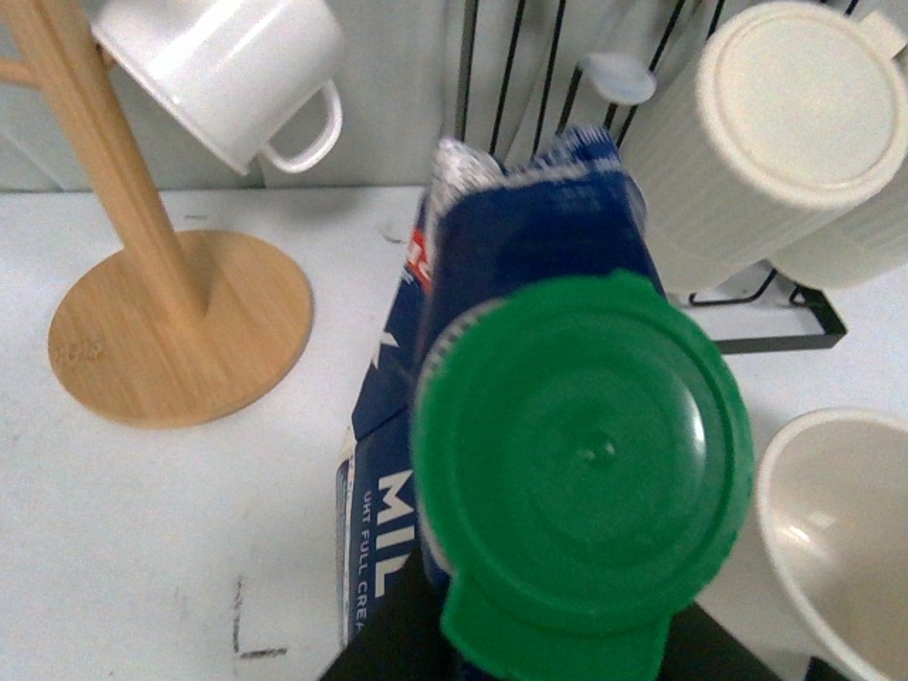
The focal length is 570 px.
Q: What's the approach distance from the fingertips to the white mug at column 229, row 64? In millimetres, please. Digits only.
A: 135
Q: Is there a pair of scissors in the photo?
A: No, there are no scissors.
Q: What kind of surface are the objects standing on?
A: They are standing on a white surface with a few dark marks on it.
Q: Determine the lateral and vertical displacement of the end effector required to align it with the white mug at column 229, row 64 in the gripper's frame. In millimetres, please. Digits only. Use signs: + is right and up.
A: -84, 58
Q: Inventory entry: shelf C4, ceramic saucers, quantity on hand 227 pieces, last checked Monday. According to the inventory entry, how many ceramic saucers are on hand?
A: There are 227 pieces on hand.
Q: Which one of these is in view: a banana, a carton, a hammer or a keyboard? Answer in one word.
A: Carton
